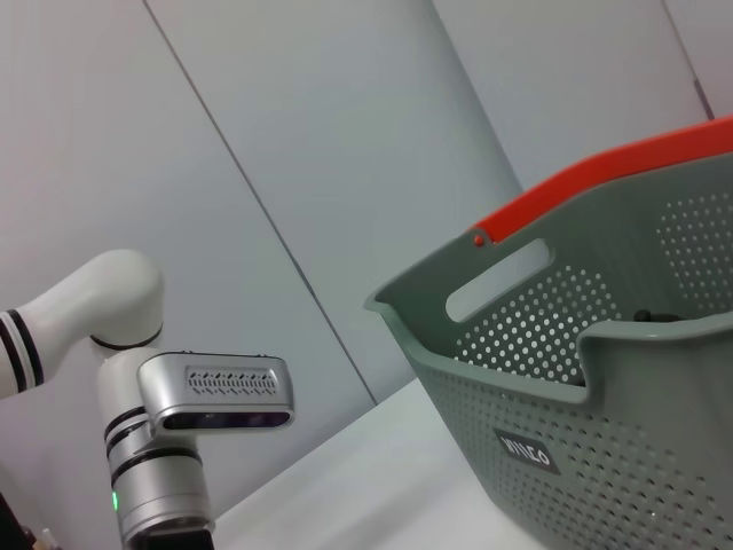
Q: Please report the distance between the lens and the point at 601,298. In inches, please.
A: About 24.8in.
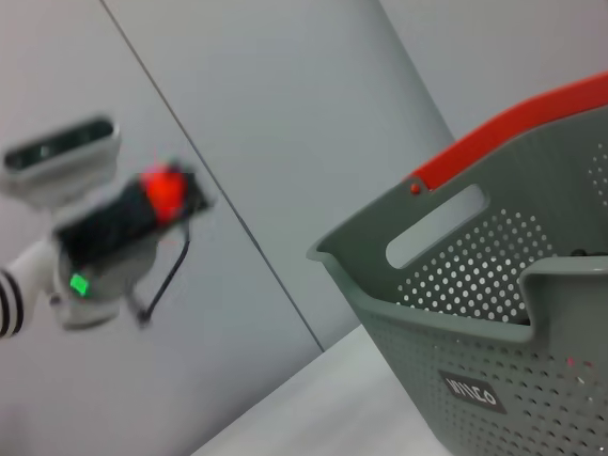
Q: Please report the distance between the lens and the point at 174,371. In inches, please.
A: About 33.0in.
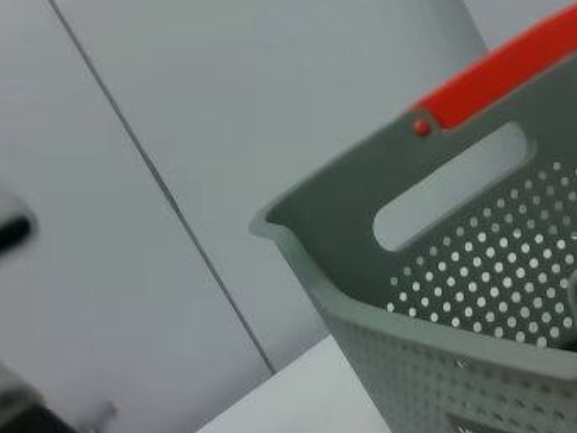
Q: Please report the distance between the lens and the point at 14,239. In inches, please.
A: About 19.9in.
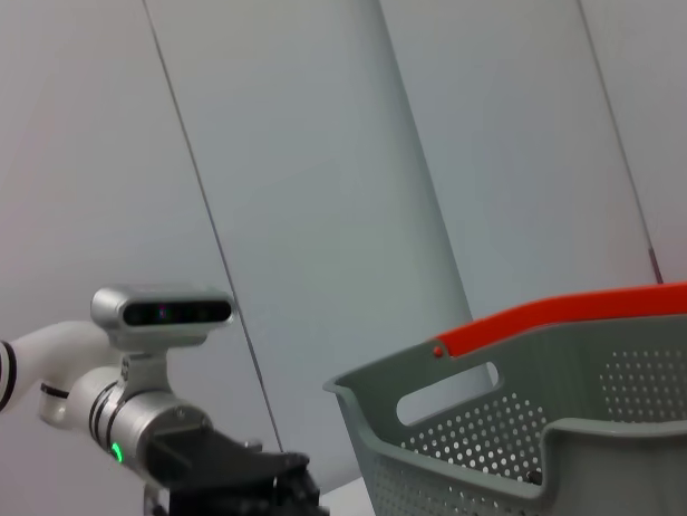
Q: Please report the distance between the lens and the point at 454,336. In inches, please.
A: About 25.0in.
